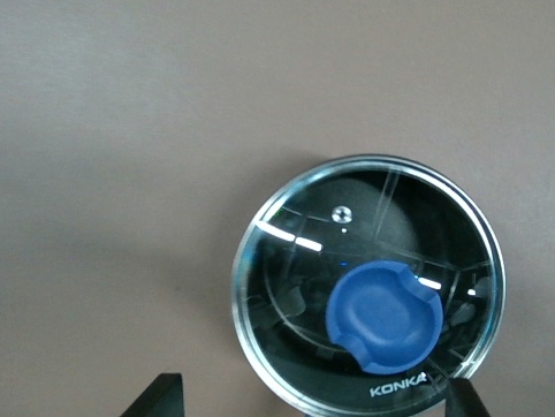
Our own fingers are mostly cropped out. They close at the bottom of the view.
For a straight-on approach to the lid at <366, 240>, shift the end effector 28 mm right and 42 mm up.
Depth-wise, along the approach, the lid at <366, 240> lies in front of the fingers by 176 mm.
